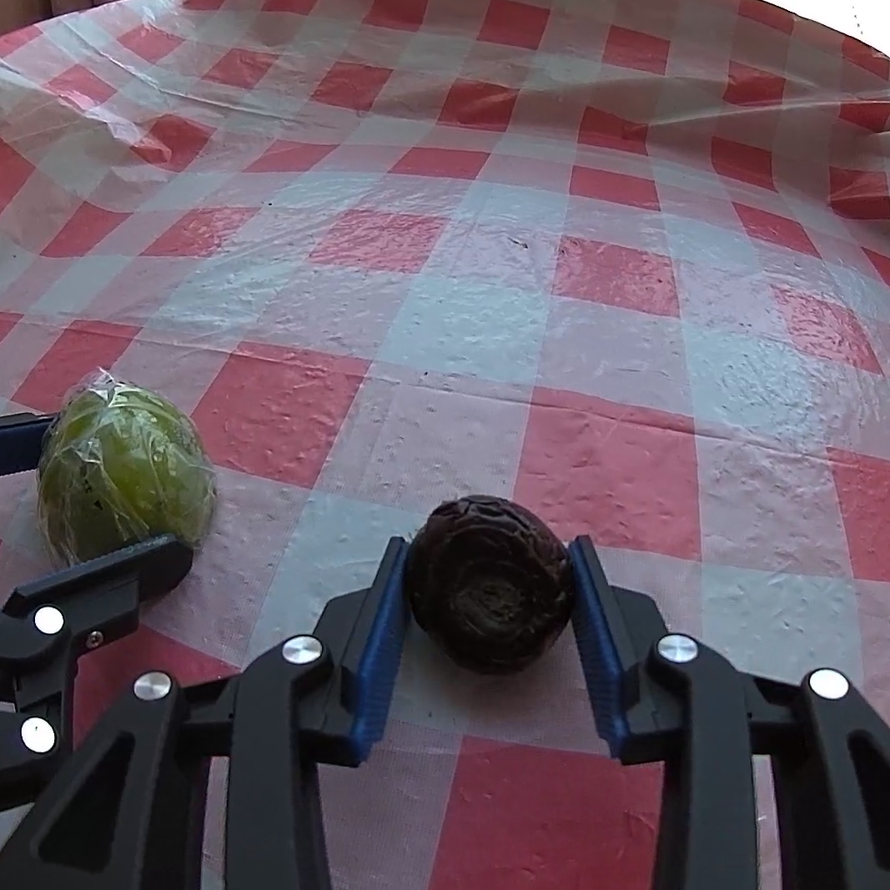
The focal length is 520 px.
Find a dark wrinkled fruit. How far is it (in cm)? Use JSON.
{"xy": [490, 584], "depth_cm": 10.4}
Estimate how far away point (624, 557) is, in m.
0.134
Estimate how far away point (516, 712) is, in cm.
10.7
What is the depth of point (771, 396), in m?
0.180
